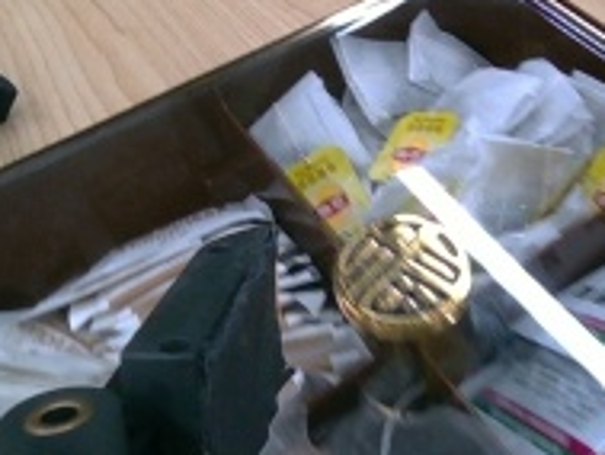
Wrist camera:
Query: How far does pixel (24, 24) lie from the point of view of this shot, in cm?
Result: Approximately 41.5cm.
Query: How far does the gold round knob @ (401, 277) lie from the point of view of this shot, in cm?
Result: Approximately 16.4cm.
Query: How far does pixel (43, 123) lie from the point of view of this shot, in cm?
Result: Approximately 35.7cm.
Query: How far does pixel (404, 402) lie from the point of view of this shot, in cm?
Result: Approximately 17.5cm.
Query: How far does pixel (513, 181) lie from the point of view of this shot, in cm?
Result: Approximately 22.1cm.
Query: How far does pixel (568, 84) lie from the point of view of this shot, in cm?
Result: Approximately 23.4cm.
